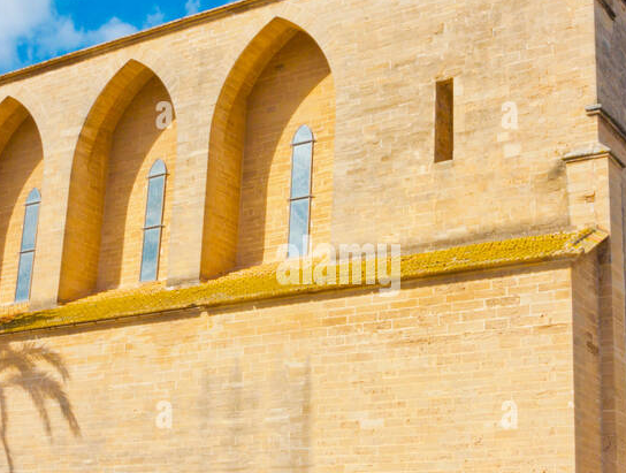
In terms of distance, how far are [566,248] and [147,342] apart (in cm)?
817

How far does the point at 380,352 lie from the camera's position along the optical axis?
16.4m

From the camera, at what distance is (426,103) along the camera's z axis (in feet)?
60.7

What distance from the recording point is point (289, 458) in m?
16.7

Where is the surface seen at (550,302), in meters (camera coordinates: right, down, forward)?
(3.45, 0.95, 15.00)

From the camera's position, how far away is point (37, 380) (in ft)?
68.3

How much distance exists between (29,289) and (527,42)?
42.5ft

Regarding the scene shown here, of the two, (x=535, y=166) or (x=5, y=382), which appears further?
(x=5, y=382)

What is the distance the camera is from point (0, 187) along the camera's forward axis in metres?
26.2

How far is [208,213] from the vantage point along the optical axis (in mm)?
20863

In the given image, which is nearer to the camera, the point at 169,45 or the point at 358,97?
the point at 358,97

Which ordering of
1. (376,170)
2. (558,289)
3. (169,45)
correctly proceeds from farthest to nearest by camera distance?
(169,45) → (376,170) → (558,289)

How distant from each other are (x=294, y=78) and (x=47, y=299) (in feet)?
23.7

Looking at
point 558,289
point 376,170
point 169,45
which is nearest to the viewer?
point 558,289

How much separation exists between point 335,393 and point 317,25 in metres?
7.73

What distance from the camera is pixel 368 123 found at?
1911cm

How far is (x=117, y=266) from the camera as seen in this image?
23.3 meters

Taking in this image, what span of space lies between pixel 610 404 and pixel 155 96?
13.0 m

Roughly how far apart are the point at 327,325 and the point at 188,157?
20.1 ft

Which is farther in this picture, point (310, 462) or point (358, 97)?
point (358, 97)

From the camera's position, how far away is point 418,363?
15.9 meters

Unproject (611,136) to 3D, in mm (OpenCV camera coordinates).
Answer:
(4914, -1637, 17181)

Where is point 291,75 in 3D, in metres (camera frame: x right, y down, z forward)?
(-0.43, -3.28, 21.68)
